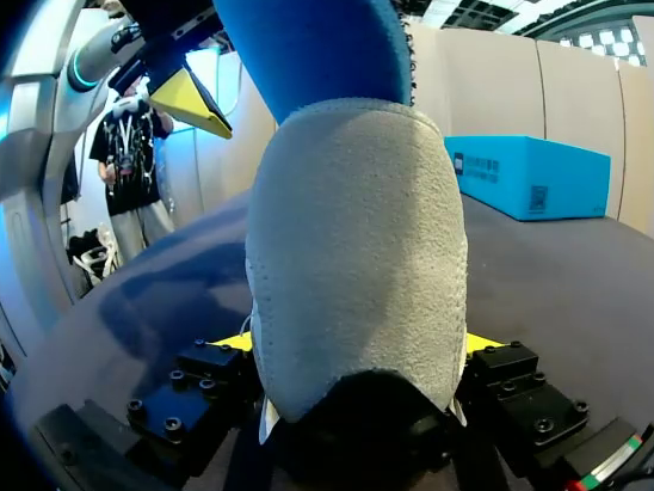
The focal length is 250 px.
Can you measure the point at [529, 145] to the shoe at pixel [355, 244]?
A. 74.1 cm
B. 20.9 cm
C. 39.3 cm
D. 11.1 cm
C. 39.3 cm
I need to know if the shoe at pixel [355, 244] is closer than 10 cm to the camera.
A. No
B. Yes
B. Yes
How far is the point at [495, 59] located from the point at [241, 195]?
A. 194.9 cm
B. 330.6 cm
A. 194.9 cm
the camera and the point at [241, 195] more than 130 cm apart?
A. No
B. Yes
A. No
How far is the point at [495, 59] from me, looking through this camera?
A. 114.3 cm
B. 206.3 cm
A. 114.3 cm
Tell me by how much the point at [529, 145] is farther from the camera than the point at [301, 182].
A. 20.5 cm
B. 9.5 cm
C. 4.4 cm
A. 20.5 cm
Depth reading at the point at [467, 363]?
A. 3.6 cm
B. 7.2 cm
B. 7.2 cm
